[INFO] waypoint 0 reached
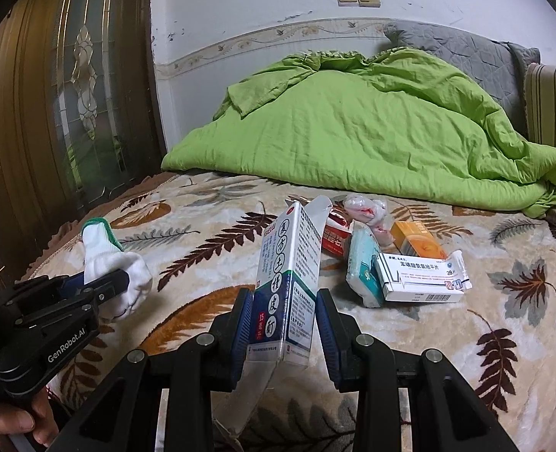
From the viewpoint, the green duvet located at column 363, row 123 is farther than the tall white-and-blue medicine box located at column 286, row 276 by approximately 43.9 centimetres.
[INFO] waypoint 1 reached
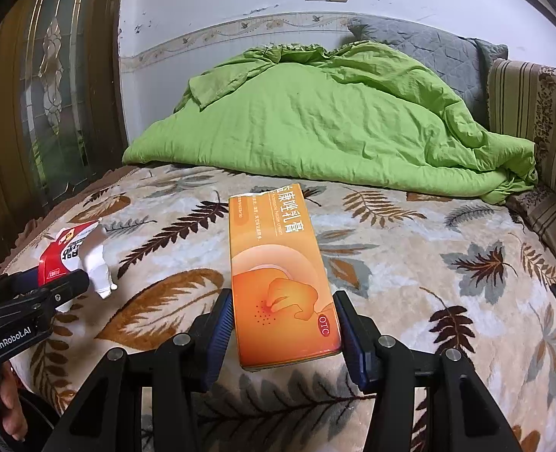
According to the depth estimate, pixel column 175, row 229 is 33.9 centimetres from the camera.
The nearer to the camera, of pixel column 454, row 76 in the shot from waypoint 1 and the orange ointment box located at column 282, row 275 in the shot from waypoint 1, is the orange ointment box located at column 282, row 275 in the shot from waypoint 1.
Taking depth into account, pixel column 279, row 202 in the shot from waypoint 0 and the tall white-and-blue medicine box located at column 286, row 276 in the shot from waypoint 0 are 37.9 centimetres apart.
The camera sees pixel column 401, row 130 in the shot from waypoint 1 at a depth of 53.1 centimetres.
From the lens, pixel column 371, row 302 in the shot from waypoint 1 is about 21.6 centimetres away.
